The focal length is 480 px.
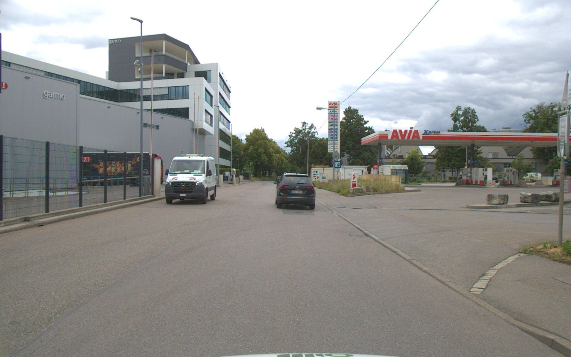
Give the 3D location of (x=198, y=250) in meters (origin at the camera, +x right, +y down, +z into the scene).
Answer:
(-1.87, 1.44, 9.76)

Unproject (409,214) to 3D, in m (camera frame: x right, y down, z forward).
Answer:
(4.72, 1.48, 19.07)

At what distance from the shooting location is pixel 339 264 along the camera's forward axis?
344 inches

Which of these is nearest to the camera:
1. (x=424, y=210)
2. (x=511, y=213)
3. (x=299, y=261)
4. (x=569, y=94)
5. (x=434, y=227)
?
(x=299, y=261)

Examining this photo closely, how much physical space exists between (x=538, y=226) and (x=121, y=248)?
1172 centimetres

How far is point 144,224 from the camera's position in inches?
552

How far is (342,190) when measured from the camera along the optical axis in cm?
3657

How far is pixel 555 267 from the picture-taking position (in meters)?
8.06

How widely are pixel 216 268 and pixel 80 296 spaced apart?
240 centimetres

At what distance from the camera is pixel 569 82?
10013 millimetres

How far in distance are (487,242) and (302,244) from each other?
4378 millimetres

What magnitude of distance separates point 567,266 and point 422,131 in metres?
43.0

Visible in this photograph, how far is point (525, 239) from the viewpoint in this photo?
455 inches

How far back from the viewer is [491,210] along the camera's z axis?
21.3 metres

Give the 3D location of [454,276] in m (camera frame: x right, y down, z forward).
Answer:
(2.63, 1.54, 7.67)

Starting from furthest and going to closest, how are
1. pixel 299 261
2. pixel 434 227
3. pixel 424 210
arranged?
pixel 424 210 > pixel 434 227 > pixel 299 261

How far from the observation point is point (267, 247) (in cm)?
1045

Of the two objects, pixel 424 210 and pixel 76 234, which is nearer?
pixel 76 234

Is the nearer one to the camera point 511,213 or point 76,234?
point 76,234

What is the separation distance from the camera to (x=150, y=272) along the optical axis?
7.45 metres

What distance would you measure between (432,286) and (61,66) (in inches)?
2956

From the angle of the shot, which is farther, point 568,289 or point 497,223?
point 497,223

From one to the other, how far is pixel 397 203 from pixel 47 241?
19019mm
